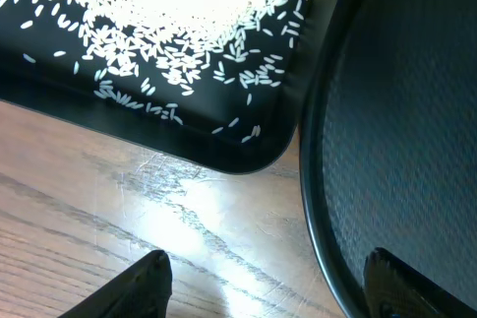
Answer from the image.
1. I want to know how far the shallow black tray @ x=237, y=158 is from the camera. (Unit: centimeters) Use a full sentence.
The photo places the shallow black tray @ x=237, y=158 at a depth of 17.3 cm.
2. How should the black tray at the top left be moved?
Keep it level to avoid spilling
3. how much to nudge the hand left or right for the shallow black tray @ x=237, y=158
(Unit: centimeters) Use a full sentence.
Measured left/right from the fingertips, the shallow black tray @ x=237, y=158 sits 1.6 cm to the left.
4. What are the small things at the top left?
White grains, like rice
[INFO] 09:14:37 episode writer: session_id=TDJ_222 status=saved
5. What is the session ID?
TDJ_222
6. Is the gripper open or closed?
The gripper is open, with a wide gap between its fingers.
